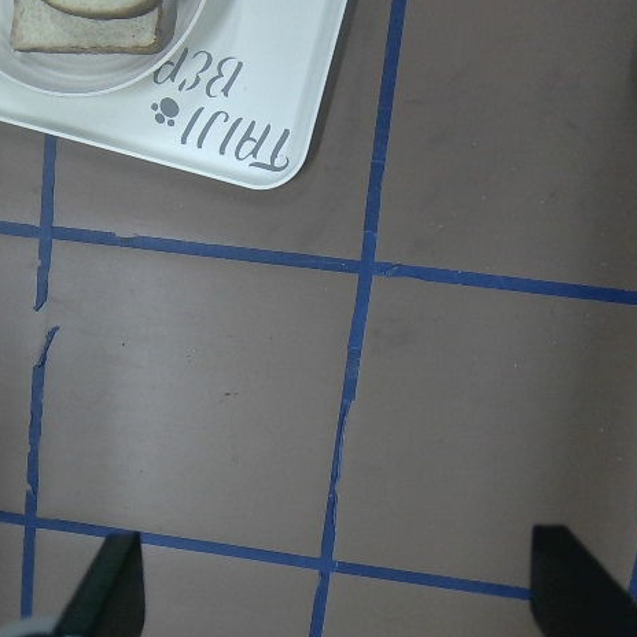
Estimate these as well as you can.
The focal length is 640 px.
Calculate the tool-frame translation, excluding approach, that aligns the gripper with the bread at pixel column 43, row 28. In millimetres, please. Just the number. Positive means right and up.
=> [-184, 225]
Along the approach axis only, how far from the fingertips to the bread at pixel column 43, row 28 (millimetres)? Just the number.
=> 315
